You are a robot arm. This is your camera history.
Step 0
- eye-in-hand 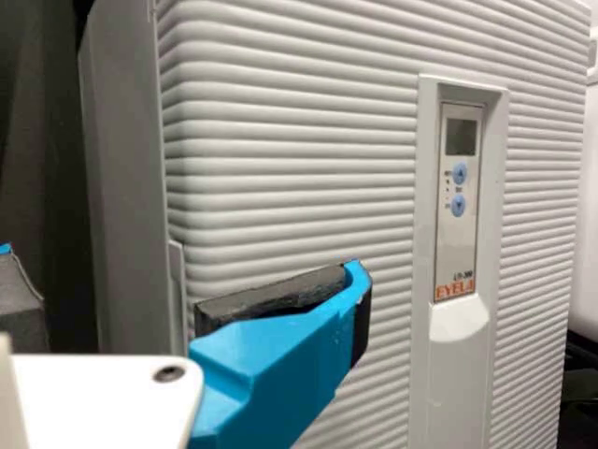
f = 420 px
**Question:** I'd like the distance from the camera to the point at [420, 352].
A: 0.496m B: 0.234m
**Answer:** B

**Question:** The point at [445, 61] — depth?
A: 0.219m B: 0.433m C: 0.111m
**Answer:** A

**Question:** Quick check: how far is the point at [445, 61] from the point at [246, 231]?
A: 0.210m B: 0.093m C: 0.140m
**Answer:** C

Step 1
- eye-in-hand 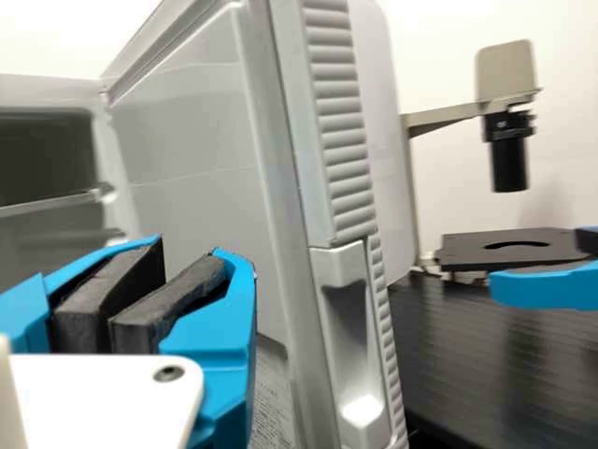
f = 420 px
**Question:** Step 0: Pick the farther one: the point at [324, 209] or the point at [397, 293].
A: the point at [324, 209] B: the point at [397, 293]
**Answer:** B

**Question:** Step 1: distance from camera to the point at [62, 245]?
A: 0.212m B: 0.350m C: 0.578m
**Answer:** B

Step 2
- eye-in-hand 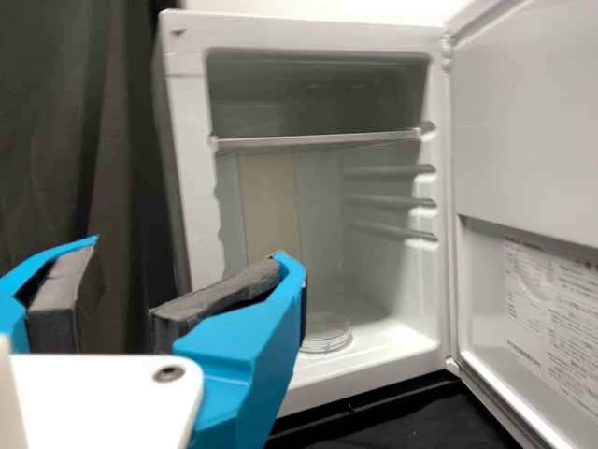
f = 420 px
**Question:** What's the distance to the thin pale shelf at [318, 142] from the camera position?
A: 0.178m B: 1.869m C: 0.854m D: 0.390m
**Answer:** D

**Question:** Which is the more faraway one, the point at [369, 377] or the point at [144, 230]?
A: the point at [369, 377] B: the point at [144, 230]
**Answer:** B

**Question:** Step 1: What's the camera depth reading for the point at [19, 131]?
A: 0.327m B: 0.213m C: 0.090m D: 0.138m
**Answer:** A

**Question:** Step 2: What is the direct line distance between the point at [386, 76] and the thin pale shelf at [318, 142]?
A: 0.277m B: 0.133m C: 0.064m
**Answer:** B

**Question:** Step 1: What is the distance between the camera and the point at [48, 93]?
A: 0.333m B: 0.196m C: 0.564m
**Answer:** A

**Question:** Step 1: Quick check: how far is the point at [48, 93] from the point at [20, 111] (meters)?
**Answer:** 0.026m

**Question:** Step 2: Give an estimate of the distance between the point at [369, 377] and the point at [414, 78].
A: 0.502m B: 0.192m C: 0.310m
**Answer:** C

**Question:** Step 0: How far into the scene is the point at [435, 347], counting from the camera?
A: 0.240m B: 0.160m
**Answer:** A

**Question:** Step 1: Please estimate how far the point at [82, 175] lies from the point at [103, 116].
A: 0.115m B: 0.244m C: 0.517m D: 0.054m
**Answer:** D

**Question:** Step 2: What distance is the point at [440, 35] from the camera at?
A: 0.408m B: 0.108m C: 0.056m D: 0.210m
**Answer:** A

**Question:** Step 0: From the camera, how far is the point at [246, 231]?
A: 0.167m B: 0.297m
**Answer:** A

